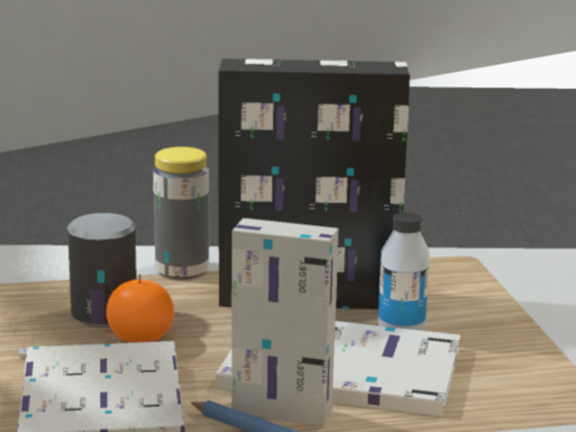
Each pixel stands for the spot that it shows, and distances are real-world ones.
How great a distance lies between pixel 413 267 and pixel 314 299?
230 mm

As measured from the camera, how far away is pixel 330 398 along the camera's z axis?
126.8cm

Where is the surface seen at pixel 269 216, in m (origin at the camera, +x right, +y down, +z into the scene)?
(-0.021, 0.001, 1.473)

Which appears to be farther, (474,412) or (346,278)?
(346,278)

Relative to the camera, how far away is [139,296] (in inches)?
54.44

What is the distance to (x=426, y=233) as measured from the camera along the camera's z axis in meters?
4.173

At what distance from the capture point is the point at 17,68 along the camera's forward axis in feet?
15.899

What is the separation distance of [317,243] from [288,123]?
10.88 inches

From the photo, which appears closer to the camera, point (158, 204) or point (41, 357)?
point (41, 357)

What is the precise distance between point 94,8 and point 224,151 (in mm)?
3649

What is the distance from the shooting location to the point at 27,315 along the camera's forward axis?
147.9cm

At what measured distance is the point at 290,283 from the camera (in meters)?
1.211

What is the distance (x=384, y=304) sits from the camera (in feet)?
4.715

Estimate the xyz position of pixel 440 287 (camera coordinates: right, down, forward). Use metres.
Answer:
(0.182, 0.085, 1.576)

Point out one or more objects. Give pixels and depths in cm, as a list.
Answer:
- box [283, 320]: 122.5 cm
- jar [181, 212]: 155.0 cm

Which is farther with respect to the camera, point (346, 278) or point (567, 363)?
point (346, 278)

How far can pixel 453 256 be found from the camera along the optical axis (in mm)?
1674

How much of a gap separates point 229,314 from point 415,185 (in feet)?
10.423
